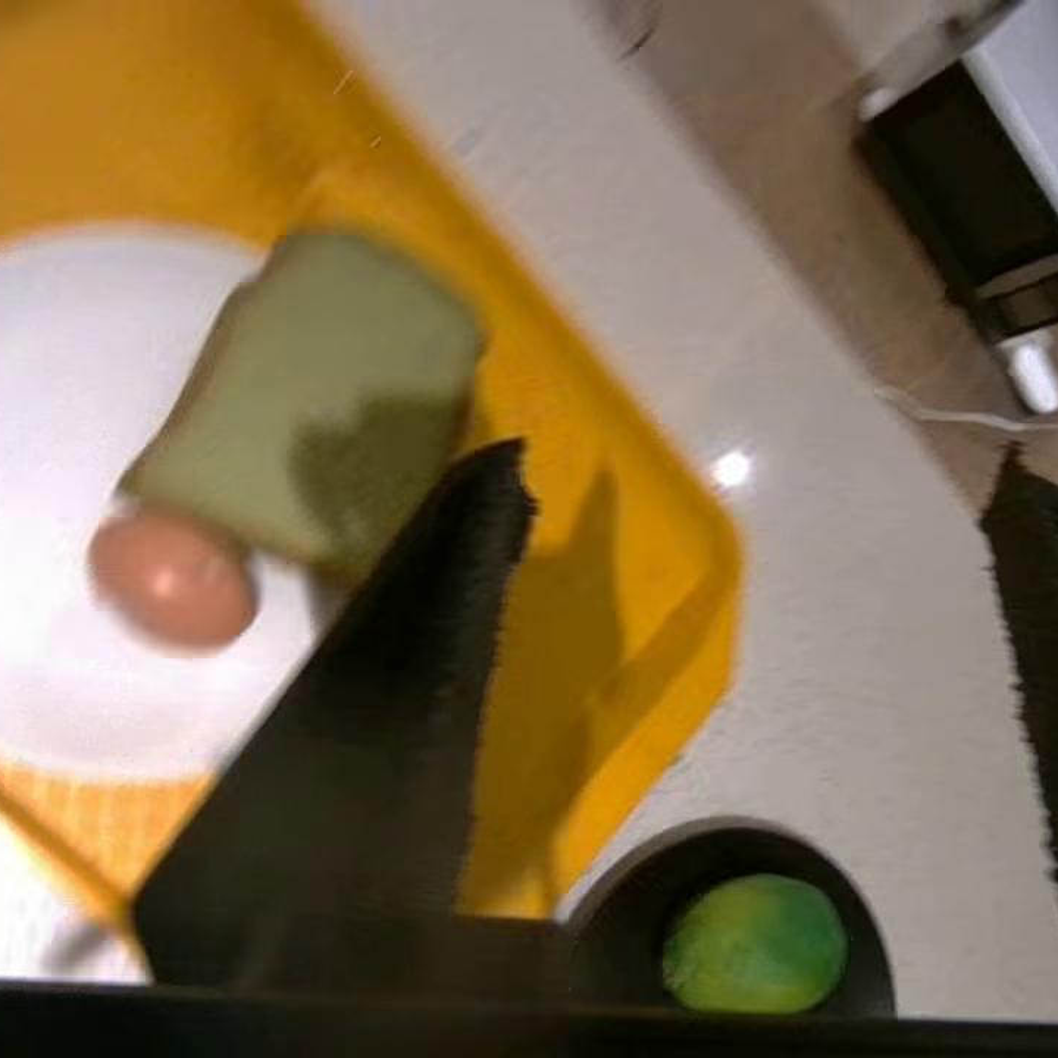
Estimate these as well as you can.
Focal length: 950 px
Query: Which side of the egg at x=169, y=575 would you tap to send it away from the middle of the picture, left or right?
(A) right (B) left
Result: A
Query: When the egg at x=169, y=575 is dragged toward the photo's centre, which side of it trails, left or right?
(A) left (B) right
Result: A
